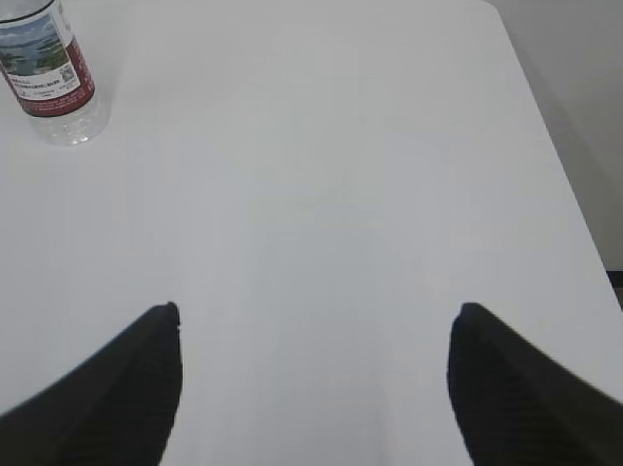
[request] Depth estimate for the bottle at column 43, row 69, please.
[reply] about 40.1 cm
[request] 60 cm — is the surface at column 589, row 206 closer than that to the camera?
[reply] no
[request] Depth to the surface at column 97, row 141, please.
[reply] about 46.9 cm
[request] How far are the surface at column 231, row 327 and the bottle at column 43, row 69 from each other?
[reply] about 24.8 cm
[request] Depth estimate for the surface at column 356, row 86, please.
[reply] about 51.5 cm
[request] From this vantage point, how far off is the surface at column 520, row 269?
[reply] about 38.6 cm
